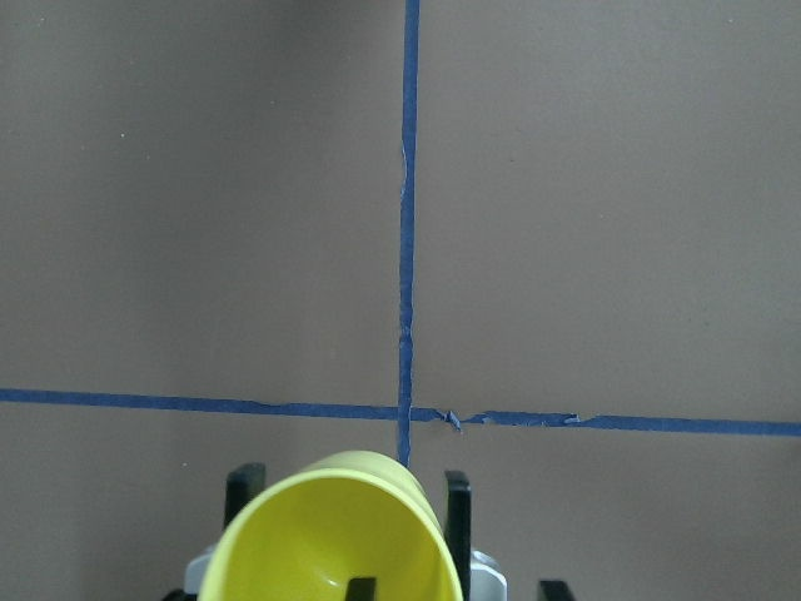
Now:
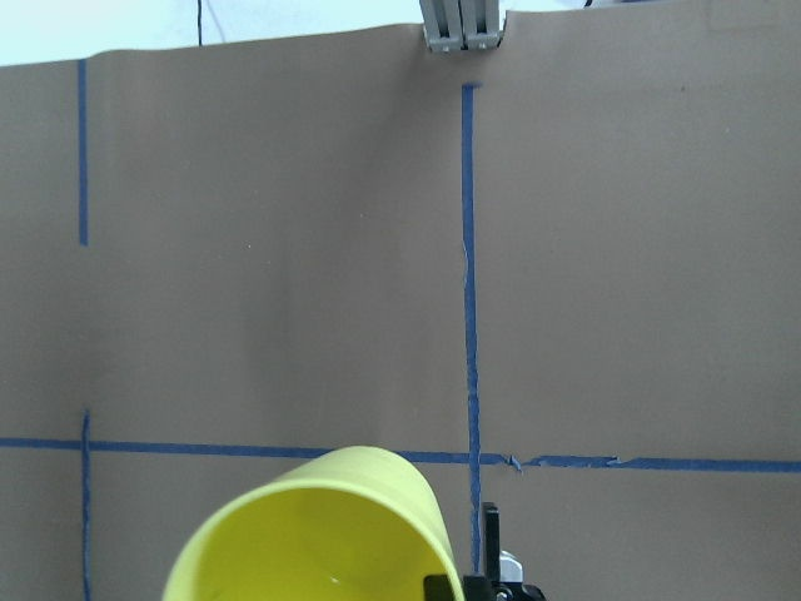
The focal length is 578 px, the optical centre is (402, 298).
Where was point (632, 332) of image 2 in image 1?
[603, 263]
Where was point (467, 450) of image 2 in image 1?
[395, 403]
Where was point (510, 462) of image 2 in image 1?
[447, 419]
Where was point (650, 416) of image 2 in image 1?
[618, 366]
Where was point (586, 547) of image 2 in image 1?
[533, 522]
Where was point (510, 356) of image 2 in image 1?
[453, 288]
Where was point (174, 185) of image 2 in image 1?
[25, 51]
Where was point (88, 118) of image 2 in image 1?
out of view
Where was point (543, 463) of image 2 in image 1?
[488, 421]
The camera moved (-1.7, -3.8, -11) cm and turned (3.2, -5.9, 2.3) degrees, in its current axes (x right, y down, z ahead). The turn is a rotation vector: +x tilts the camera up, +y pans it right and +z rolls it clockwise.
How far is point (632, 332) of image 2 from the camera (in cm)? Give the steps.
Match in image 1: (603, 263)
Lens distortion: small
With the camera's turn undone = (603, 263) rotated by (-3.2, 5.9, -2.3) degrees = (671, 285)
Disparity in y = 285 − 332 = -47 px
Pixels from centre = 285 − 298 = -13 px
Depth = (focal length × move down − pixels from centre × move ahead) / disparity = (578 × (-3.8) − (-13) × (-11)) / (-47) = (-2196.4 − 143) / (-47) = -2339.4 / (-47) = 49.8 cm
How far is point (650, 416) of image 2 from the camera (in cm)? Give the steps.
Match in image 1: (618, 366)
Lens distortion: small
With the camera's turn undone = (618, 366) rotated by (-3.2, 5.9, -2.3) degrees = (694, 392)
Disparity in x = 694 − 650 = 44 px
Pixels from centre = 694 − 402 = 292 px
Depth = (focal length × move right − pixels from centre × move ahead) / disparity = (578 × (-1.7) − 292 × (-11)) / 44 = (-982.6 − (-3212)) / 44 = 2229.4 / 44 = 50.7 cm
